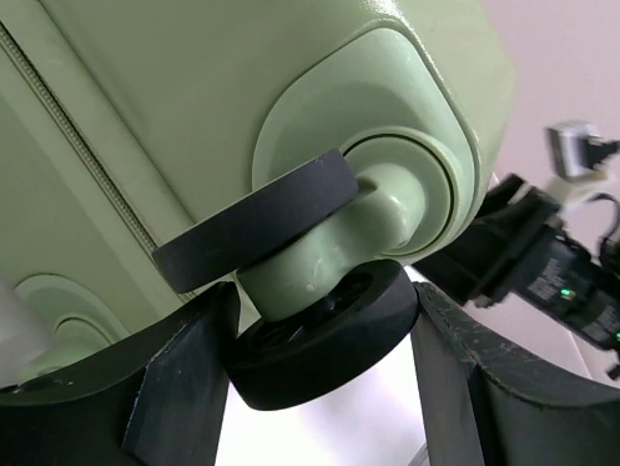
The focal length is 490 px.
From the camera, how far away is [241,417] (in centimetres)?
33.4

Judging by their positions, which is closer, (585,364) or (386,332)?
(386,332)

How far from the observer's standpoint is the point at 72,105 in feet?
0.63

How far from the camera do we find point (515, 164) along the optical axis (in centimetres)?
72.5

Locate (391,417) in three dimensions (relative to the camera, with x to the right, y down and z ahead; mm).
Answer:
(78, 182, 473)

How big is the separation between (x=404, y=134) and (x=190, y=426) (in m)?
0.11

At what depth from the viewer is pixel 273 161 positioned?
18.1 cm

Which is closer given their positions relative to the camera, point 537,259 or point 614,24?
point 537,259

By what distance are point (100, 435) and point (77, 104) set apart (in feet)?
0.52

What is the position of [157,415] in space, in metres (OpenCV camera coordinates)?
(-0.027, 0.032, 0.085)

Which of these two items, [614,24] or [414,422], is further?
[614,24]

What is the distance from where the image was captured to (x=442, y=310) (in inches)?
4.48

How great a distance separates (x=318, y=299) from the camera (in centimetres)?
12.2

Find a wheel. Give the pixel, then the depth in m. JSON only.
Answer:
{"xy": [319, 337], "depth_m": 0.108}

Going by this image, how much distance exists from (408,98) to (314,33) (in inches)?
1.53

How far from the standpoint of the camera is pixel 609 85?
65.0 centimetres

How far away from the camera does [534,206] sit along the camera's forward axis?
310 millimetres

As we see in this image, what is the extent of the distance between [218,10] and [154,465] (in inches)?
5.81
